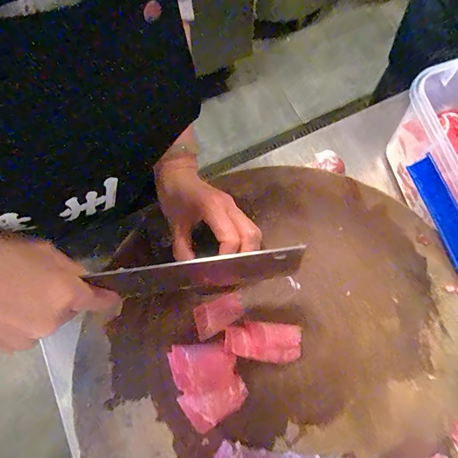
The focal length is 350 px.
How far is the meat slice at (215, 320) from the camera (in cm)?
37.6
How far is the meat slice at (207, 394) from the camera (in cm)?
35.1
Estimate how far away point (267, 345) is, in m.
0.346
